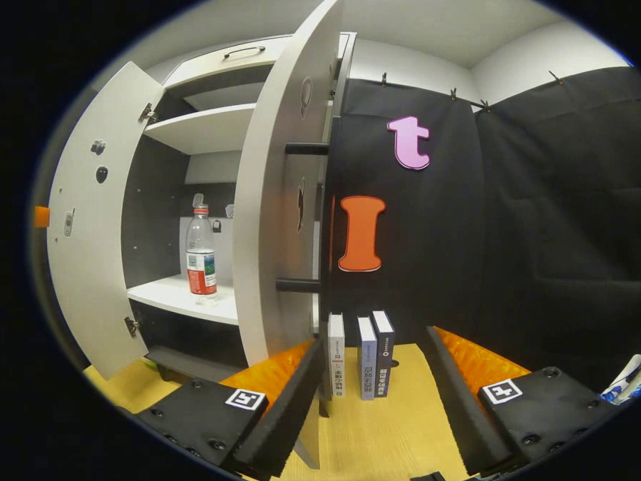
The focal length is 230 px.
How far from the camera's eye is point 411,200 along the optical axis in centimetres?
79.5

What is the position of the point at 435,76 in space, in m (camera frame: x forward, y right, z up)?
(0.844, 0.578, 1.075)

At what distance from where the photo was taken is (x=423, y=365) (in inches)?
25.75

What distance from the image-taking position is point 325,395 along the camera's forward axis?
15.69 inches

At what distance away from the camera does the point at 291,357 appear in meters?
0.12

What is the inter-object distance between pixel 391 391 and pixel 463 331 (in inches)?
21.19

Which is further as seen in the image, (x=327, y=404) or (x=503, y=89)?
(x=503, y=89)

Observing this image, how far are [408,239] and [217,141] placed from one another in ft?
2.47

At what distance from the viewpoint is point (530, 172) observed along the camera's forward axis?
560 mm

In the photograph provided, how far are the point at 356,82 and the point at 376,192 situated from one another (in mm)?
594

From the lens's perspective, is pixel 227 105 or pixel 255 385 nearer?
pixel 255 385

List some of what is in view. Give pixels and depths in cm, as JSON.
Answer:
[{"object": "bar handle", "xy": [298, 286], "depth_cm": 13.6}]

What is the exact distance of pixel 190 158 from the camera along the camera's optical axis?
25.56 inches

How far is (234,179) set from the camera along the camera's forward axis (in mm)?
657

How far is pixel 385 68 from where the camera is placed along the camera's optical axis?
800 mm

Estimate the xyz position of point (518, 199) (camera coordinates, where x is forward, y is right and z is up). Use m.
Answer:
(0.631, 0.767, 0.190)

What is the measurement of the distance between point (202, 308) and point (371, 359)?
15.77 inches

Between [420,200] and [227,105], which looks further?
[420,200]
